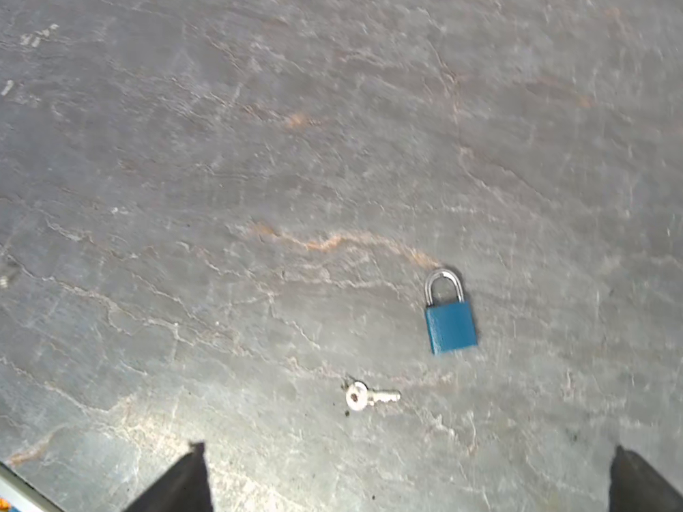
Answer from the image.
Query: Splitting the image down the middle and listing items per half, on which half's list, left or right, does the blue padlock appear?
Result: right
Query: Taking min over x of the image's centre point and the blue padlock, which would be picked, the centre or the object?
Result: the centre
